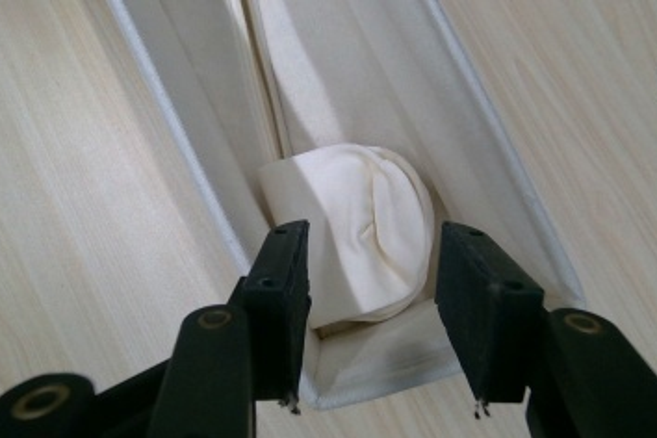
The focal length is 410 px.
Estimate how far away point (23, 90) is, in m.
0.241
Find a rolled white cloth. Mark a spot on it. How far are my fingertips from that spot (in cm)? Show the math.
Where the fingertips would meet: at (365, 246), depth ≈ 11.2 cm
Rolled white cloth: at (359, 231), depth ≈ 19.1 cm
Ahead = object depth − fingertip depth = 19.1 − 11.2 = 7.9 cm
Right of the fingertips ≈ 0.3 cm
Down from the fingertips ≈ -0.2 cm
Distance = √(ahead² + right² + down²) = √(7.9² + 0.3² + (-0.2)²) = 7.9 cm
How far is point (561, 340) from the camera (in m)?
0.063
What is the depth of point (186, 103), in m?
0.163
